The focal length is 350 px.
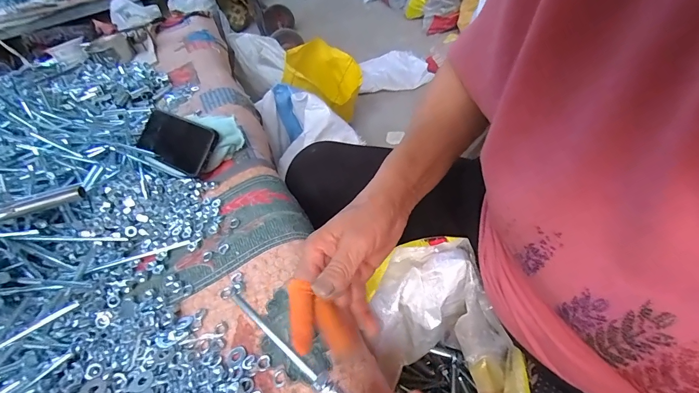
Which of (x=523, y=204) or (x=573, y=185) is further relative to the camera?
(x=523, y=204)

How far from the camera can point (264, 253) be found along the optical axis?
389mm

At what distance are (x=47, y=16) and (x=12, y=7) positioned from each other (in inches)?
8.55

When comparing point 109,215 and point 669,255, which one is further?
point 109,215

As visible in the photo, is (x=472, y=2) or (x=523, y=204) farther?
(x=472, y=2)

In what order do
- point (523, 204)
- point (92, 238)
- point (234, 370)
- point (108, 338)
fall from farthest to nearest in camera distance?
point (92, 238)
point (108, 338)
point (234, 370)
point (523, 204)

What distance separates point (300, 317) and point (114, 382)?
0.185 m

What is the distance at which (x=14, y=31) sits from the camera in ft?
5.984

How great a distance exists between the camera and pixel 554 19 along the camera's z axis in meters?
0.199

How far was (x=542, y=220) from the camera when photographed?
9.91 inches

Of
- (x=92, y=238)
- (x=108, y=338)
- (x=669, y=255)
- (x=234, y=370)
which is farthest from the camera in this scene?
(x=92, y=238)

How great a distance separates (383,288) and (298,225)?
126mm

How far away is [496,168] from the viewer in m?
0.274

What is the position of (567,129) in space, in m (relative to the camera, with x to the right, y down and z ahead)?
(0.133, -0.041, 0.215)

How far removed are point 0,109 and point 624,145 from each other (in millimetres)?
851

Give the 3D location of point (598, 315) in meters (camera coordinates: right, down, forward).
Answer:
(0.167, 0.080, 0.236)

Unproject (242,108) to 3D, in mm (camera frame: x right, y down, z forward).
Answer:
(-212, -175, 699)

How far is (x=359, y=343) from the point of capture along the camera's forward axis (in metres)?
0.299

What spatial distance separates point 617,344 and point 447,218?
0.946ft

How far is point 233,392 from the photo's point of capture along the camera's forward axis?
0.293m

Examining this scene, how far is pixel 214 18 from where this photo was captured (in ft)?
4.055

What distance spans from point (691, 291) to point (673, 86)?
10.6cm

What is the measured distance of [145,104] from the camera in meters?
0.756
